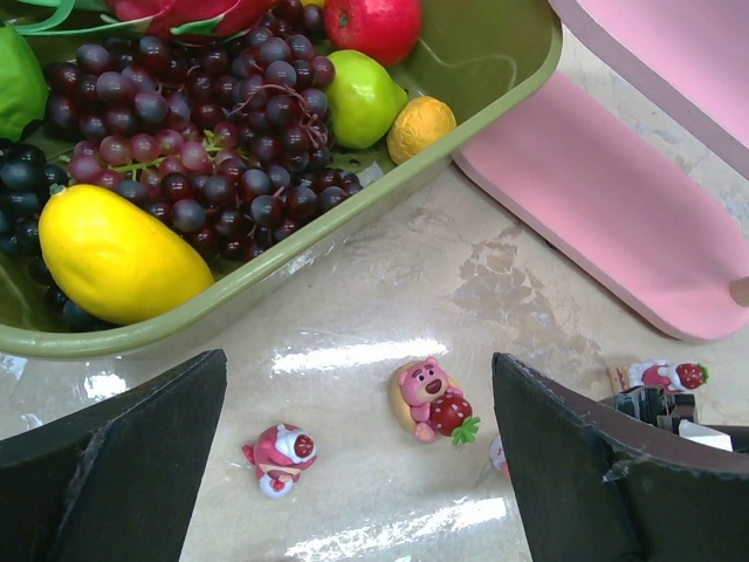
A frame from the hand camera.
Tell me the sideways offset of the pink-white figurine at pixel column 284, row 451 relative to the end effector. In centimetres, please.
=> 5.1 cm to the left
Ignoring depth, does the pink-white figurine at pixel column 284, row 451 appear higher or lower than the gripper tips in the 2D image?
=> Lower
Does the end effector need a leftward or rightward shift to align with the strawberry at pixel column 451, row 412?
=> Right
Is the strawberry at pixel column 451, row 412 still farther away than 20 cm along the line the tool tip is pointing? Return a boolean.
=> False
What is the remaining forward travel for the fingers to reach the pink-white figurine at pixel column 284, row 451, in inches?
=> About 1.1 in
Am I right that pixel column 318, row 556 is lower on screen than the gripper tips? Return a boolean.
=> True
